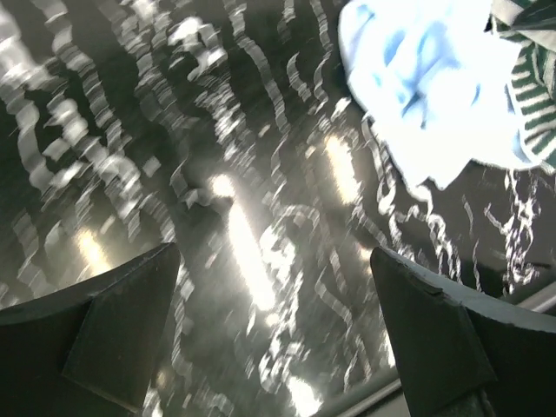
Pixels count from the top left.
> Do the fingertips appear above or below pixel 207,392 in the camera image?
Above
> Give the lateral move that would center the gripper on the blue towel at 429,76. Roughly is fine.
131 millimeters to the right
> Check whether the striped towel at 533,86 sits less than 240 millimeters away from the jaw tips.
No
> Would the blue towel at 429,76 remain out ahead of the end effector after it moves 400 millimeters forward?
No
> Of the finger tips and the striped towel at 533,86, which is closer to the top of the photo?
The striped towel at 533,86
